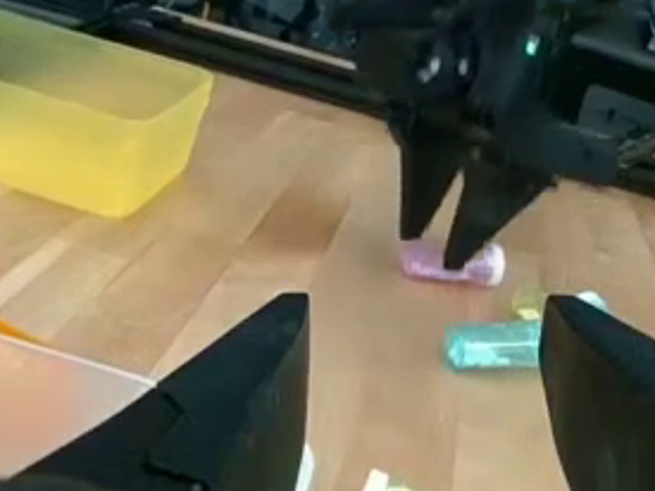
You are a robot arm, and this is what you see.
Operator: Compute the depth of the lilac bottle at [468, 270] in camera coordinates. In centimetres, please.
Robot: Approx. 50.8 cm.
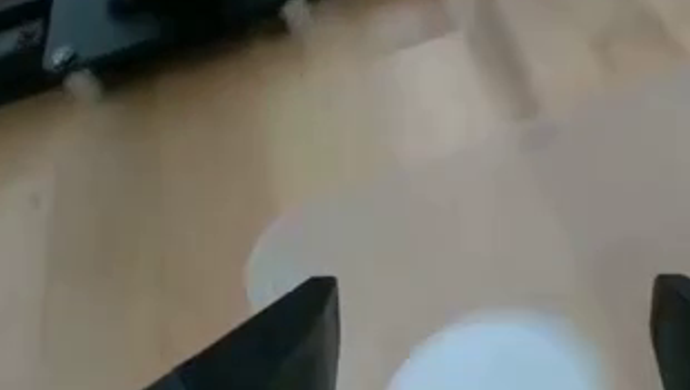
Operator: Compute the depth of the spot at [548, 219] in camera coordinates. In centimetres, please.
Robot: Approx. 23.6 cm.
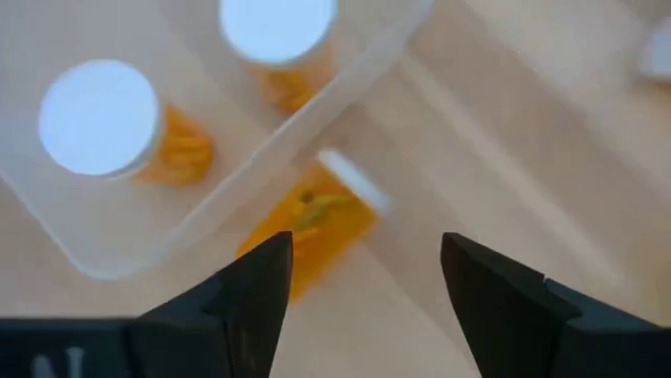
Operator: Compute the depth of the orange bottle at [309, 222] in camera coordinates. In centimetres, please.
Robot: Approx. 15.9 cm.
